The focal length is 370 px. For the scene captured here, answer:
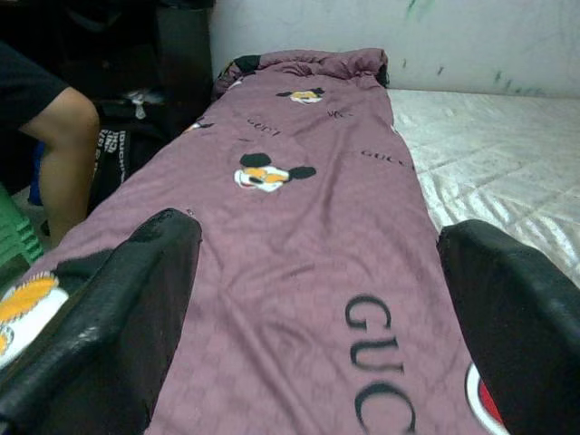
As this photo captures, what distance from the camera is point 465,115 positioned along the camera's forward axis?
3.363ft

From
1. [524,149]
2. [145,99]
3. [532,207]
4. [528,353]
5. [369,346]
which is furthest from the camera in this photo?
[145,99]

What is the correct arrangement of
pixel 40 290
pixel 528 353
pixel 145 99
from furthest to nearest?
pixel 145 99 → pixel 40 290 → pixel 528 353

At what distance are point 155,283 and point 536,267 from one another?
7.2 centimetres

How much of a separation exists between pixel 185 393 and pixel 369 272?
0.713 ft

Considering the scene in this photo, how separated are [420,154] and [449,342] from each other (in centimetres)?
53.6

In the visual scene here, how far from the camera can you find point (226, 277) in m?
0.40

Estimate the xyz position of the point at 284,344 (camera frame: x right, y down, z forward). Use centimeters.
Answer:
(-0.5, 11.4, 32.3)

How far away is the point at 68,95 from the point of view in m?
0.81

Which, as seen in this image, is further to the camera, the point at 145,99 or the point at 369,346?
the point at 145,99

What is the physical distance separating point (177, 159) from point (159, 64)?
1.555 ft

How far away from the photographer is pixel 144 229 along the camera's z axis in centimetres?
8.2

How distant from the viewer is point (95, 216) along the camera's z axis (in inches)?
20.93

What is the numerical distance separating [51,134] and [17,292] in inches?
21.32

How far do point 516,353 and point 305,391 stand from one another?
0.797 ft

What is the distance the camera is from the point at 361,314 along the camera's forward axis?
354mm

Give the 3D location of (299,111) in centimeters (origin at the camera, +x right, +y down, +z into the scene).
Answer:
(2.4, -25.7, 92.3)

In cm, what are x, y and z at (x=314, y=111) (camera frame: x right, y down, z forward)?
(6.0, -25.3, 91.7)

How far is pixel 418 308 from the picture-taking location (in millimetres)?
355

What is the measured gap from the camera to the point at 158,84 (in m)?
1.04

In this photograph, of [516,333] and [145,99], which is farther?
[145,99]

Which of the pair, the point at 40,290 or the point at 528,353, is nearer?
the point at 528,353

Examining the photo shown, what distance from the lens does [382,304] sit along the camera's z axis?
1.186 feet
